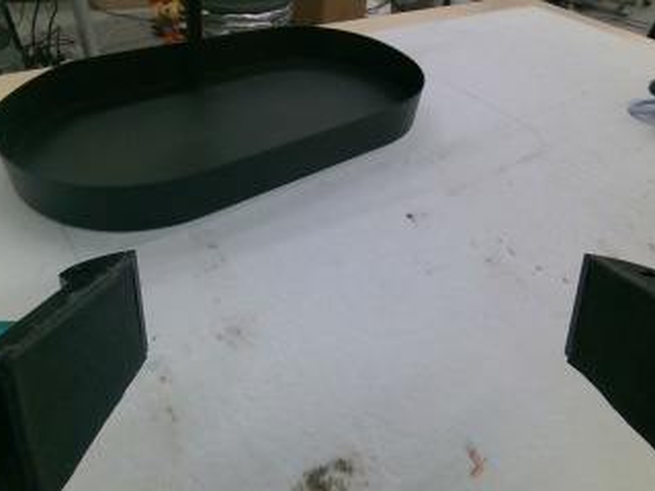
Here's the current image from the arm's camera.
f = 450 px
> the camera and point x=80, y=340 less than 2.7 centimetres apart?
no
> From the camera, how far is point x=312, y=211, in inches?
I'd say 10.1 inches.
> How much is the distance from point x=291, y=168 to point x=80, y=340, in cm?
Somewhere around 21.1 centimetres.
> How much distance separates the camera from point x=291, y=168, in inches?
About 10.5 inches from the camera.
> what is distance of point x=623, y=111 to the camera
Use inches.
15.9 inches from the camera.
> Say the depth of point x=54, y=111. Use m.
About 0.292 metres from the camera.
